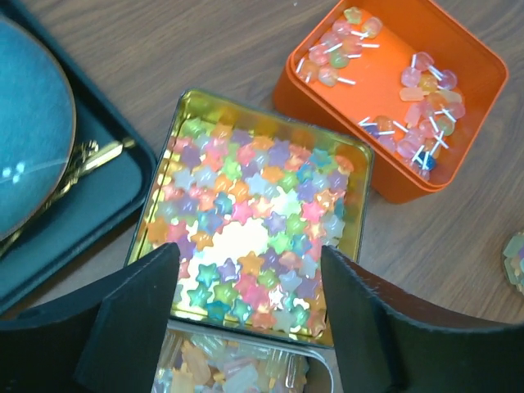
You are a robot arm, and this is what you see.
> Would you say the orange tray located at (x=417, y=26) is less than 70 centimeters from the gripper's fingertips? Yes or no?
yes
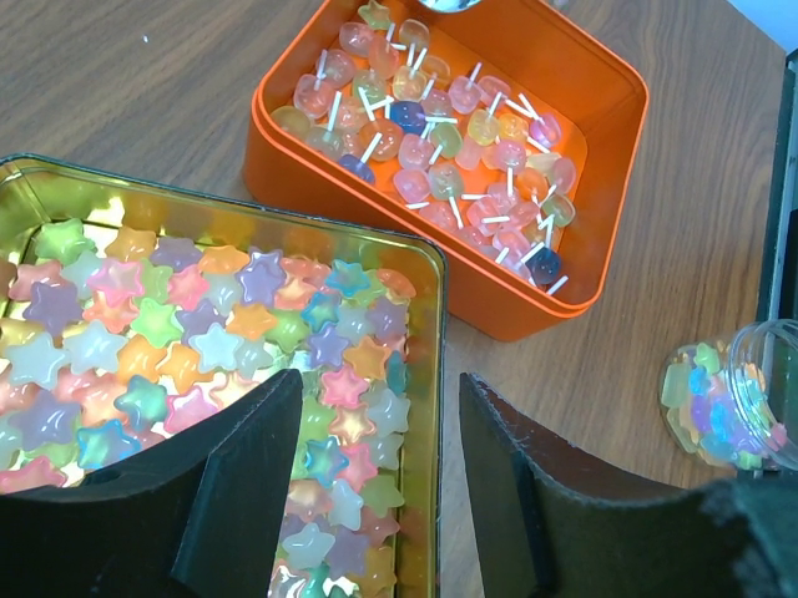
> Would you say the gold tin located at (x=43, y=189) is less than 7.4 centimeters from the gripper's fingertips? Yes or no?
no
